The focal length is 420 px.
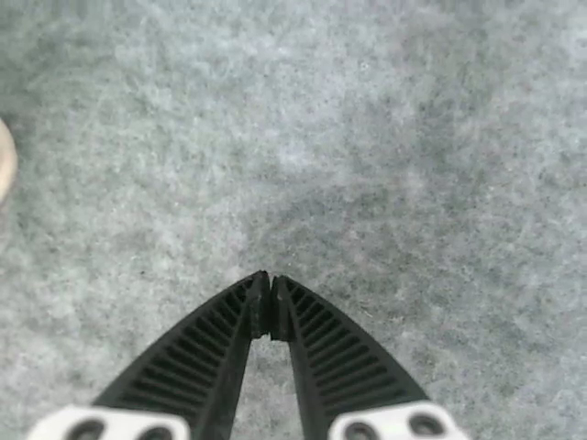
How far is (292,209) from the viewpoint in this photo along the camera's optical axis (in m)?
0.14

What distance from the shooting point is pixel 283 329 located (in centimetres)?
11.5

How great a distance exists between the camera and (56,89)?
132 millimetres

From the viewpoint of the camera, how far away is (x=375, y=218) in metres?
0.14

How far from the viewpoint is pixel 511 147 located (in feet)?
0.46

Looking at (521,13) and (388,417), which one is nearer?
(388,417)

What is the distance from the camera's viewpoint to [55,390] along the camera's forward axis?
0.466ft

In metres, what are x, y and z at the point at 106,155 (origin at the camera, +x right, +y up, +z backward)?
(-0.059, 0.020, -0.135)

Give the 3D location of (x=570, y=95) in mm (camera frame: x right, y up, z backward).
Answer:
(94, 40, -139)

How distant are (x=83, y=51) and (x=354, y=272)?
0.11 metres

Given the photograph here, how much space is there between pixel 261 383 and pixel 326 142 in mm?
85

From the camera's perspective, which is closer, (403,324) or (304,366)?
(304,366)

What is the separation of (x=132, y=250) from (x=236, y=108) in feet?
0.19

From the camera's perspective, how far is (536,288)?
145 mm

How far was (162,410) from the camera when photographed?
0.08 meters

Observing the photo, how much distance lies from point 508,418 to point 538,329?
0.110 feet

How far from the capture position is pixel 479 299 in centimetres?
14.5

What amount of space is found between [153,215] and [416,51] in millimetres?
101

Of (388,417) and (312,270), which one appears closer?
(388,417)

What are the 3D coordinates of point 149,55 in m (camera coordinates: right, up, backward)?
(-0.044, 0.050, -0.131)
